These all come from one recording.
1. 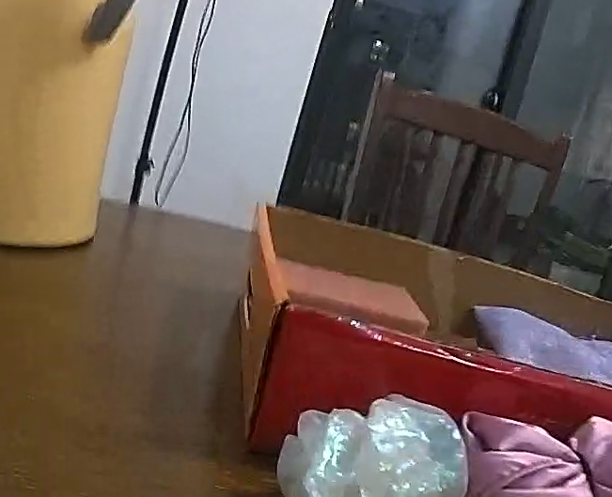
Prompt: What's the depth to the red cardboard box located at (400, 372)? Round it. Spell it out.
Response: twenty-nine centimetres

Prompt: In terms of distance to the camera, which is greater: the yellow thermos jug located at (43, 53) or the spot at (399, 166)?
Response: the spot at (399, 166)

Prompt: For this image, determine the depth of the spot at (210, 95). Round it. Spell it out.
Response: one hundred ninety-three centimetres

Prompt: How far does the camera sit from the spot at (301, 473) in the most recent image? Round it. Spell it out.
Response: twenty-three centimetres

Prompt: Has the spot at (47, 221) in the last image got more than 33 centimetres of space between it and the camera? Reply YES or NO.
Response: YES

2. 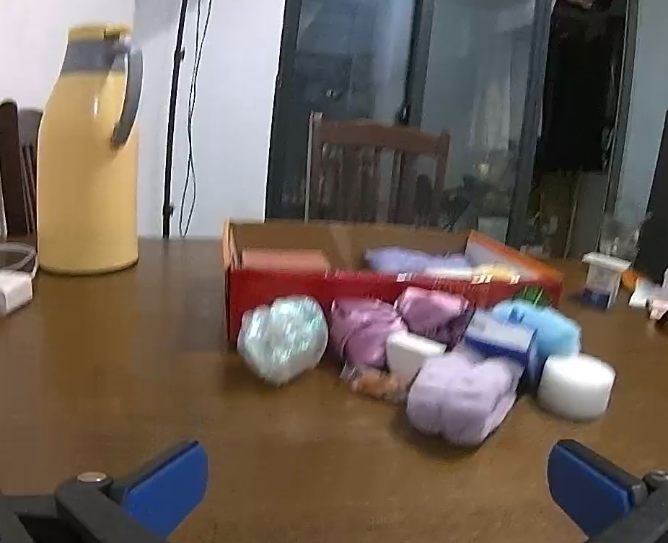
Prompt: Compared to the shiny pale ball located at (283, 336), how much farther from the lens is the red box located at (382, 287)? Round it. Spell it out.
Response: eight centimetres

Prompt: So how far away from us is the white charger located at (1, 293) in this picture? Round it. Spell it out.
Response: forty-seven centimetres

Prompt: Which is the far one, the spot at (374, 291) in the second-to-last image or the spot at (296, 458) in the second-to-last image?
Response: the spot at (374, 291) in the second-to-last image

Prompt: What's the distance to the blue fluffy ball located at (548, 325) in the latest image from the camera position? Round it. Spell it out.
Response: forty-one centimetres

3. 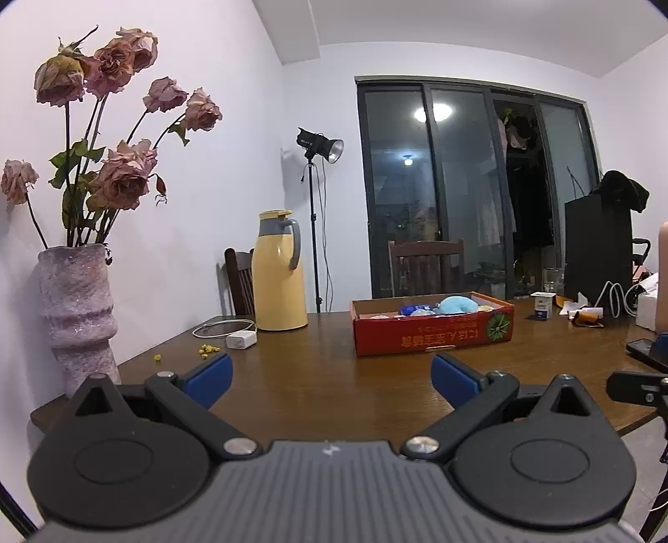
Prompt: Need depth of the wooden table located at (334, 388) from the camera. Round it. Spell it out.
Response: forty-four centimetres

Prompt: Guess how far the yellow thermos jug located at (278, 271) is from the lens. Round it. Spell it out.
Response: seventy-seven centimetres

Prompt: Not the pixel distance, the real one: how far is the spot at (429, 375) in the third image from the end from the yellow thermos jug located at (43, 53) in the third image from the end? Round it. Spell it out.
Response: thirty-four centimetres

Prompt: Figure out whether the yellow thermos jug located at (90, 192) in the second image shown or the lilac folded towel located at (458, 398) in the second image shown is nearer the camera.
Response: the lilac folded towel

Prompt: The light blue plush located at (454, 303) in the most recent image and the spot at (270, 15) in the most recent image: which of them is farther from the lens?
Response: the spot at (270, 15) in the most recent image

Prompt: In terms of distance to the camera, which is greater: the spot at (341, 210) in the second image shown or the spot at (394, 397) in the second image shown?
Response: the spot at (341, 210) in the second image shown

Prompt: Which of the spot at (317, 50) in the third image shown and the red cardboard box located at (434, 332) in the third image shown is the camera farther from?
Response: the spot at (317, 50) in the third image shown

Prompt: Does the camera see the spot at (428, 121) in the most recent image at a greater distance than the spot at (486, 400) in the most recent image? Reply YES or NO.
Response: YES

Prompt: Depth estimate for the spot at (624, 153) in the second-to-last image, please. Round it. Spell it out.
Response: two hundred forty-three centimetres

